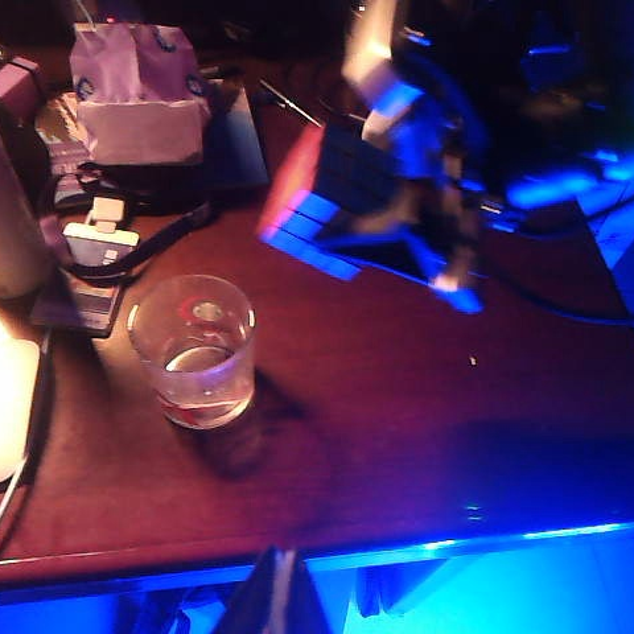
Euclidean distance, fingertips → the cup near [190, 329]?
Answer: 37.0 cm.
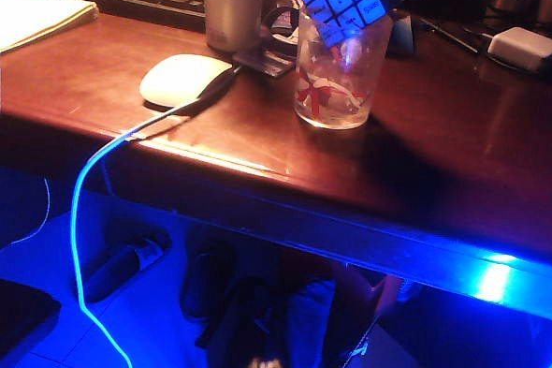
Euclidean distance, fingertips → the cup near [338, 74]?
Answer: 30.2 cm.
